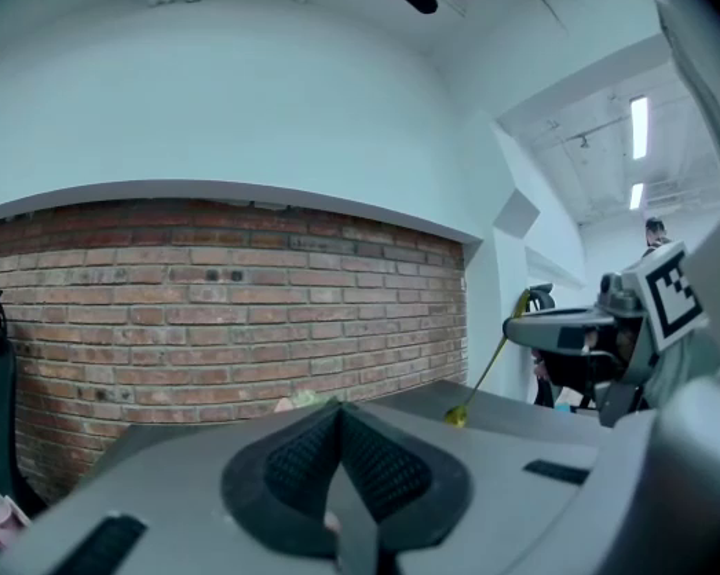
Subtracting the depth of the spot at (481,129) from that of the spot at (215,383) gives -420 millimetres.
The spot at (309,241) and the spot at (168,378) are 607 millimetres apart.
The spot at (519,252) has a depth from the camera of 1047 millimetres.
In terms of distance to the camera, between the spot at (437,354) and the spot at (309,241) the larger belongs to the spot at (437,354).
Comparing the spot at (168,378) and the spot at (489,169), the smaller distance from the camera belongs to the spot at (168,378).
